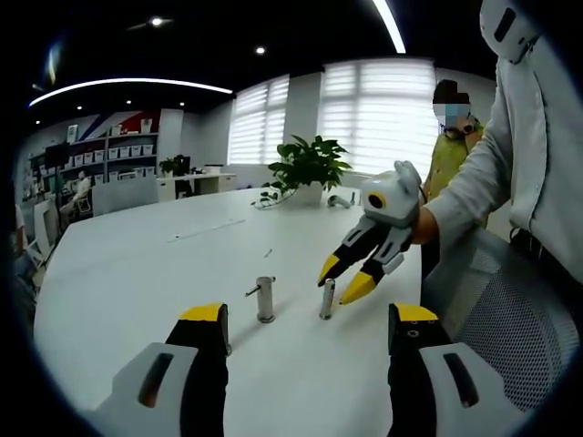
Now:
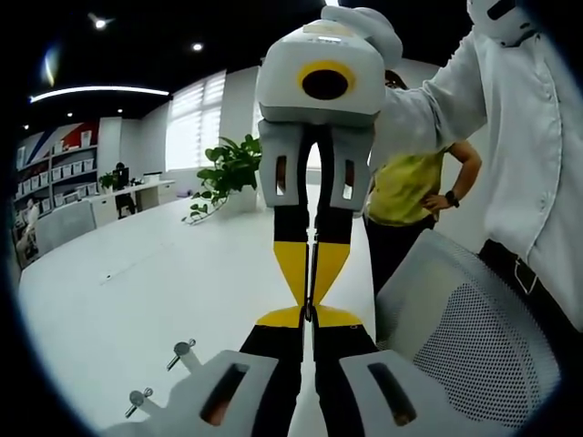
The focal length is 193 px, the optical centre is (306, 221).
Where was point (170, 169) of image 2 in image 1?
[232, 163]
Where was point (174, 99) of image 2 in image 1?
[238, 98]
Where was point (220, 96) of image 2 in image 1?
[284, 98]
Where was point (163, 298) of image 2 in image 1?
[235, 258]
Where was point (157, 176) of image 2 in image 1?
[218, 168]
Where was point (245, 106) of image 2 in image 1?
[308, 109]
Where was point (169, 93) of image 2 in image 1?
[233, 92]
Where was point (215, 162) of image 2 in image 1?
[285, 158]
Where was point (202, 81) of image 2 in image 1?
[266, 83]
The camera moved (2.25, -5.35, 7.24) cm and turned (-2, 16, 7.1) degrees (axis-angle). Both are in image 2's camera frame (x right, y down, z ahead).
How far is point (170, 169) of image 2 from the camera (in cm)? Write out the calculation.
Same point in image 1: (232, 163)
Lens distortion: too large to triangulate
Depth by eye ≈ 316.0 cm
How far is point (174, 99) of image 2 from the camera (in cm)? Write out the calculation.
Same point in image 1: (238, 98)
Lens distortion: too large to triangulate
Depth by eye ≈ 277.9 cm
